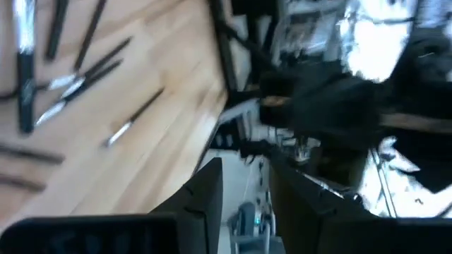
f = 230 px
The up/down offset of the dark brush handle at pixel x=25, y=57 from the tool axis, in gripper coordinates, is 0.05 m up.
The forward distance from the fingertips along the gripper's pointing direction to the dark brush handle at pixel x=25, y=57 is 0.10 m.
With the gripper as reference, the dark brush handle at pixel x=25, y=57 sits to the left.
